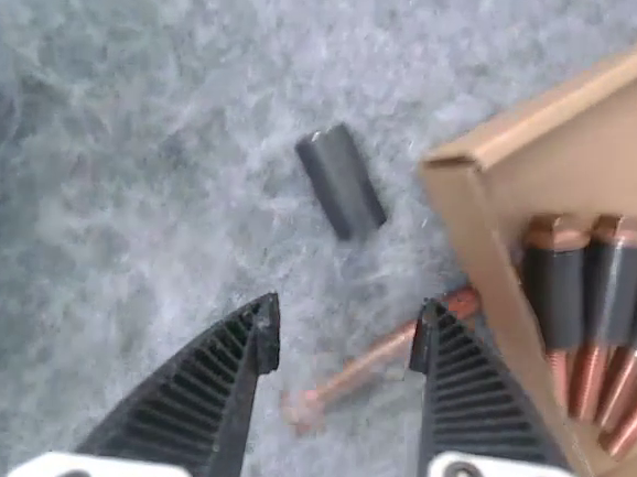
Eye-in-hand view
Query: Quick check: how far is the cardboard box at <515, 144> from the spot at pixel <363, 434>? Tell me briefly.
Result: Just about 0.116 m.
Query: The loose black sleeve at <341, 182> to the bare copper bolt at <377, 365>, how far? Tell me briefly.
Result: I get 0.070 m.
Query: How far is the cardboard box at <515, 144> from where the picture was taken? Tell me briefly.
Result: 0.134 m from the camera.
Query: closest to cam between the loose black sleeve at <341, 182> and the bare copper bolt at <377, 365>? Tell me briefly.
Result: I'd say the loose black sleeve.
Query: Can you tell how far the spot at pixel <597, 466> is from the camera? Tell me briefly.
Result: The spot at pixel <597, 466> sits about 0.195 m away.
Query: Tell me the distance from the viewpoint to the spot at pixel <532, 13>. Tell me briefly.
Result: Roughly 0.176 m.
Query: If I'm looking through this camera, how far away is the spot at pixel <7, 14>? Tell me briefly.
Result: Roughly 0.149 m.
